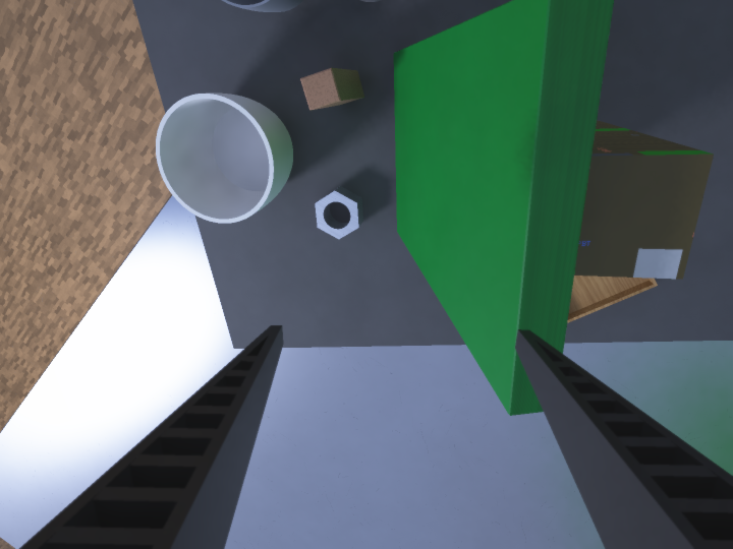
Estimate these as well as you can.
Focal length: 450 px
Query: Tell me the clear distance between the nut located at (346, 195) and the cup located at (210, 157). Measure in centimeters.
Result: 3.0 cm
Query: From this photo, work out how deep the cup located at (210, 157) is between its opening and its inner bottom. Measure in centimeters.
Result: 6.6 cm
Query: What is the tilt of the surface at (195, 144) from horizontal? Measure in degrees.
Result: 79 deg
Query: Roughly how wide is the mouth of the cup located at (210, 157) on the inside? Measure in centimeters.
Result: 9.1 cm
